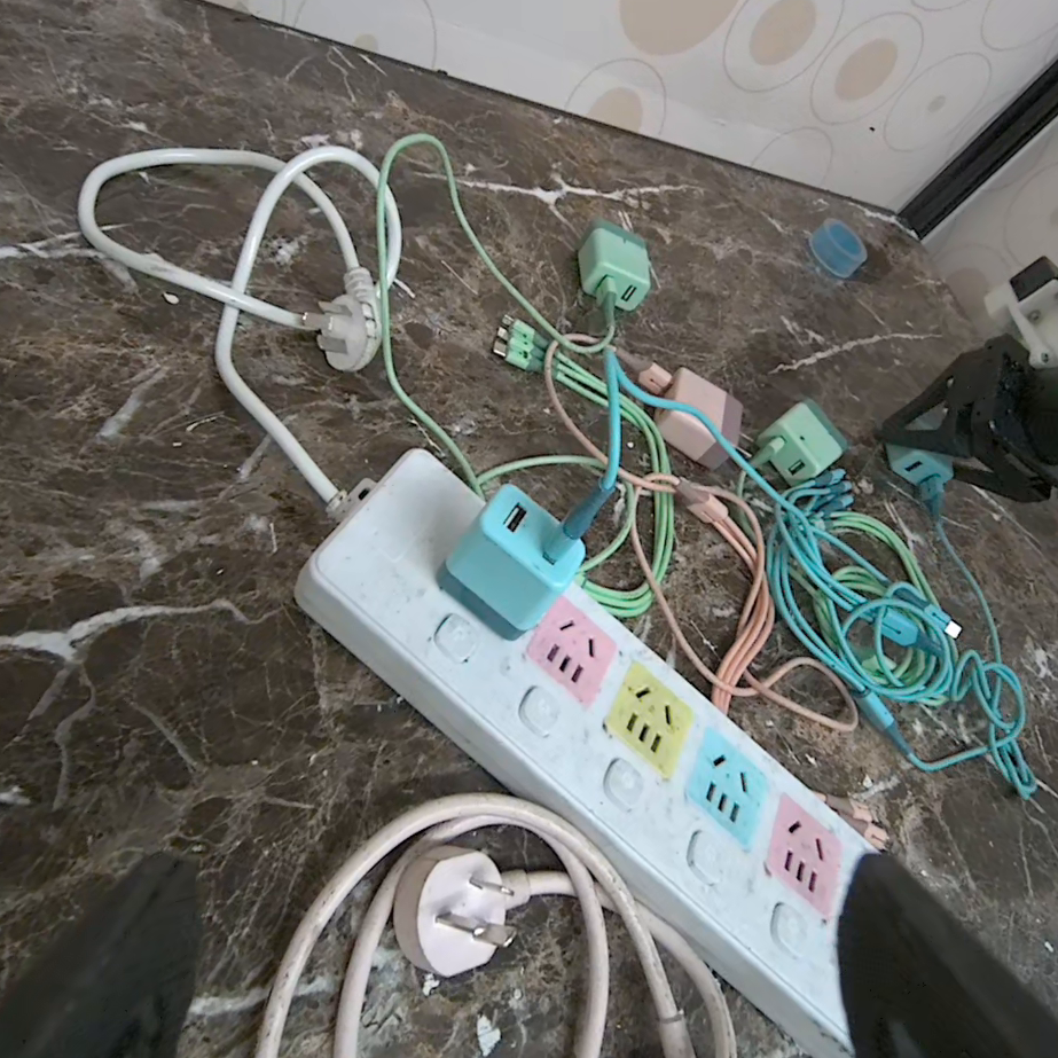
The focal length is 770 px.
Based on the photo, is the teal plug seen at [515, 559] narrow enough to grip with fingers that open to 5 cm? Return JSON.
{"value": true}

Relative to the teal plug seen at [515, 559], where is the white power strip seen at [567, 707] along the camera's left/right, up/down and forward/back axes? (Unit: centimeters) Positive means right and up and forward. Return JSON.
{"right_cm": 2.1, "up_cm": -5.8, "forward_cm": 3.1}

